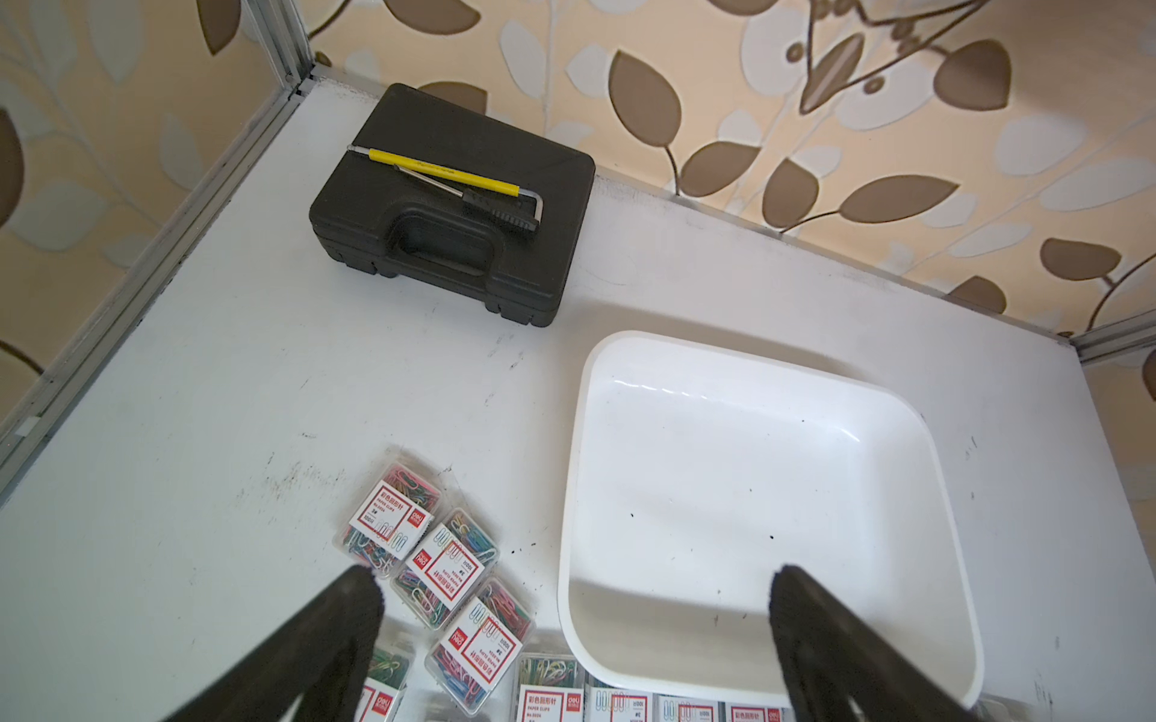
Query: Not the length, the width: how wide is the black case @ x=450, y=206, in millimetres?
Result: ~229 millimetres
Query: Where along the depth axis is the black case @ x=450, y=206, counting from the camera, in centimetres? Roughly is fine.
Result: ~38 centimetres
